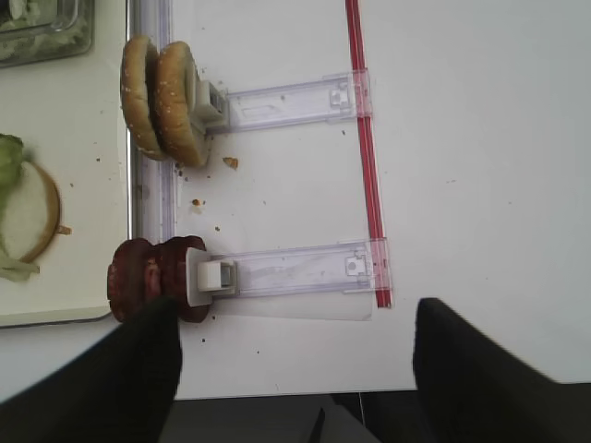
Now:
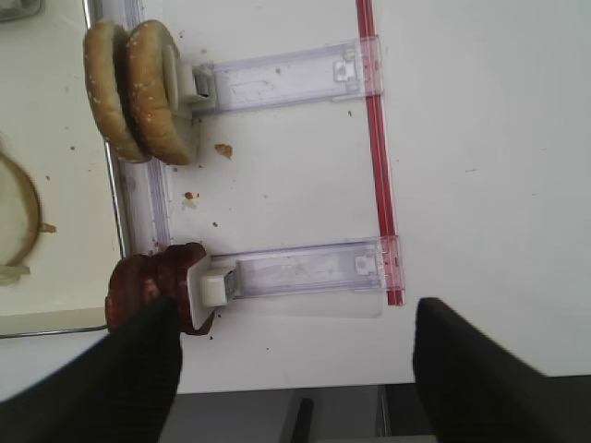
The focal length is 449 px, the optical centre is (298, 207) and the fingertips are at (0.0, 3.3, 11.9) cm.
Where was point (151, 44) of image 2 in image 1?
[178, 53]
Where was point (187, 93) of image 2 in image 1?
[203, 103]
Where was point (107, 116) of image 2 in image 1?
[134, 103]
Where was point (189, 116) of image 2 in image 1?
[203, 131]
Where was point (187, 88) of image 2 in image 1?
[204, 98]
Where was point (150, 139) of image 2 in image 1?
[168, 130]
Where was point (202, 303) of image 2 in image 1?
[198, 287]
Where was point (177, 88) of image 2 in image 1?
[195, 98]
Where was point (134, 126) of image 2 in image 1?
[155, 119]
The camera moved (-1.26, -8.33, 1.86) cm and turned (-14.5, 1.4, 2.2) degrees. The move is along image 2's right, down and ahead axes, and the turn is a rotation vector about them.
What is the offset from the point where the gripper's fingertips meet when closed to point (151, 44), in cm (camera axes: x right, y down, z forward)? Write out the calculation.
In image 1: (178, 53)
Lens distortion: small
With the camera's turn undone = (178, 53) rotated by (14.5, -1.4, -2.2) degrees = (140, -85)
Shift in y = -85 - 44 = -129 px
Pixels from centre = -85 - 207 = -292 px
Depth = (focal length × move down - pixels from centre × move ahead) / shift = (449 × (-8.33) - (-292) × 1.86) / (-129) = (-3740.17 - (-543.12)) / (-129) = -3197.05 / (-129) = 24.8 cm
Right of the camera ≈ -8.0 cm
Down from the camera ≈ -8.9 cm
From the fingertips = (right, down, depth) - fingertips = (-8.0, -8.9, 24.8) - (0.0, 3.3, 11.9) = (-8.0, -12.2, 12.9) cm
Between the fingers? no
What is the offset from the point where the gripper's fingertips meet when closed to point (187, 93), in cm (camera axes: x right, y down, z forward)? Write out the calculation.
In image 1: (203, 103)
Lens distortion: small
With the camera's turn undone = (203, 103) rotated by (14.5, -1.4, -2.2) degrees = (175, -24)
Shift in y = -24 - 93 = -117 px
Pixels from centre = -24 - 207 = -231 px
Depth = (focal length × move down - pixels from centre × move ahead) / shift = (449 × (-8.33) - (-231) × 1.86) / (-117) = (-3740.17 - (-429.66)) / (-117) = -3310.51 / (-117) = 28.3 cm
Right of the camera = (x - centre x) × depth / focal length = (187 - 298) × 28.3 / 449 = -7.0 cm
Down from the camera = (y - centre y) × depth / focal length = (93 - 207) × 28.3 / 449 = -7.2 cm
From the fingertips = (right, down, depth) - fingertips = (-7.0, -7.2, 28.3) - (0.0, 3.3, 11.9) = (-7.0, -10.5, 16.4) cm
Between the fingers? no
